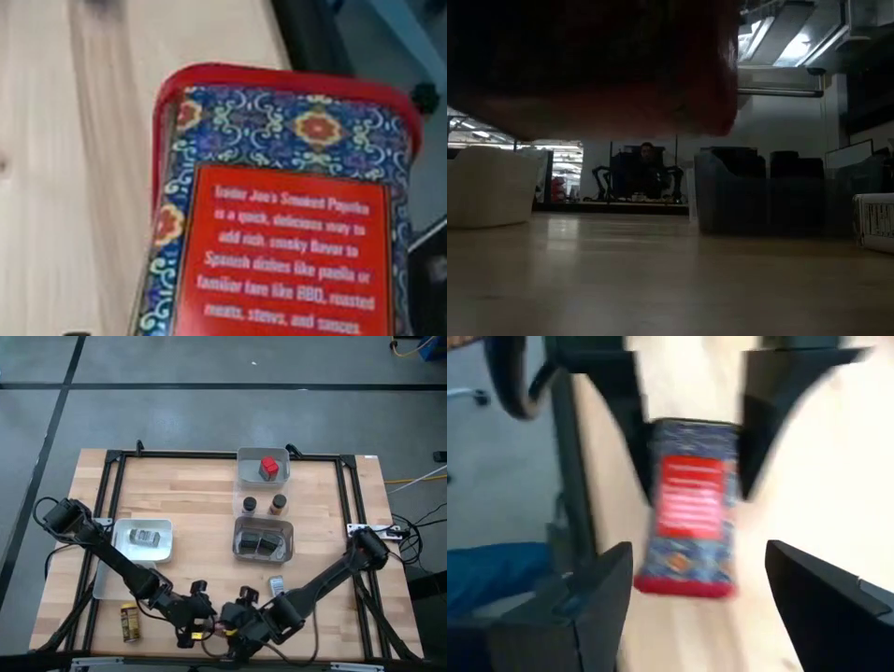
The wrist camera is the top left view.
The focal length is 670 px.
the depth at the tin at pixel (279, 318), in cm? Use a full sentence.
In camera coordinates, the tin at pixel (279, 318) has a depth of 9 centimeters.
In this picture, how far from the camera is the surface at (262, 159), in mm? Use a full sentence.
Seen from the camera, the surface at (262, 159) lies at a depth of 110 millimeters.
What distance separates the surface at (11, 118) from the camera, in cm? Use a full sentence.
Looking through the camera, the surface at (11, 118) is about 25 centimeters away.
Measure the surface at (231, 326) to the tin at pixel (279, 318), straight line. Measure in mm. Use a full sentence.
The distance of the surface at (231, 326) from the tin at pixel (279, 318) is about 7 millimeters.
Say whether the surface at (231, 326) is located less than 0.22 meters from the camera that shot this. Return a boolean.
True
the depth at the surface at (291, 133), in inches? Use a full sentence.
In camera coordinates, the surface at (291, 133) has a depth of 4 inches.
